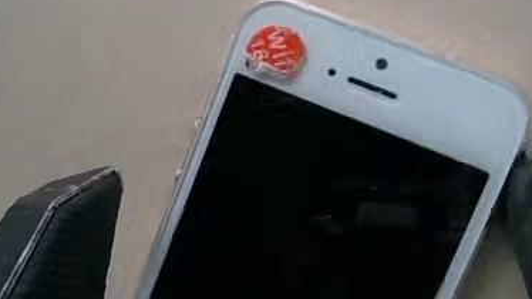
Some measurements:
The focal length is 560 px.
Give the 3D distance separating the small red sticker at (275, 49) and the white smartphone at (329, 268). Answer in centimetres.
Roughly 4.3 cm in a straight line.
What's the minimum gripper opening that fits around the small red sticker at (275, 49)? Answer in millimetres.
Looks like 12 mm.
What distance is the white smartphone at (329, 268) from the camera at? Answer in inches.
That's 4.1 in.
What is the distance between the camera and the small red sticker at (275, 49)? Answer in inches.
The depth is 4.3 in.
